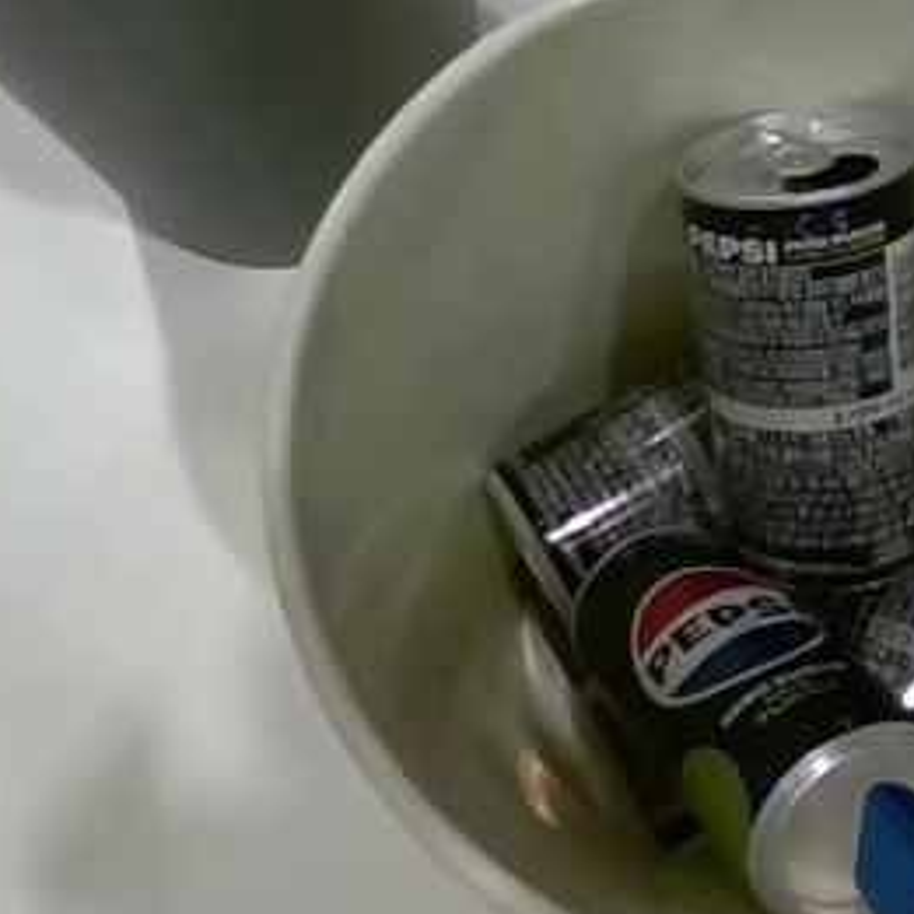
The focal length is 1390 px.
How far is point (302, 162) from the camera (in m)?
0.454
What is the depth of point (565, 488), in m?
0.365
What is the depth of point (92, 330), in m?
0.544
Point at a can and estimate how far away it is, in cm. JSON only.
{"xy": [803, 267], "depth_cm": 29.6}
